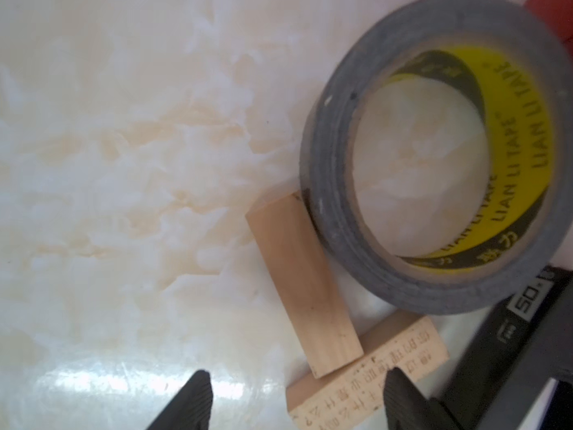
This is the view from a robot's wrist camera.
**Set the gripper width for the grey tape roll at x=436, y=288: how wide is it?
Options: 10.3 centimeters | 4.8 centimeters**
10.3 centimeters

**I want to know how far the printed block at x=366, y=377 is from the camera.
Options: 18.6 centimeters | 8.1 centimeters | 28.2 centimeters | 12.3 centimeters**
12.3 centimeters

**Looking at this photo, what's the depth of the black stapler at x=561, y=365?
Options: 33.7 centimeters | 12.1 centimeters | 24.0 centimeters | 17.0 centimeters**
12.1 centimeters

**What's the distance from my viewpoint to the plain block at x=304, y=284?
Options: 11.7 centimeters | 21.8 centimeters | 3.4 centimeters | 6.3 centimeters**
11.7 centimeters

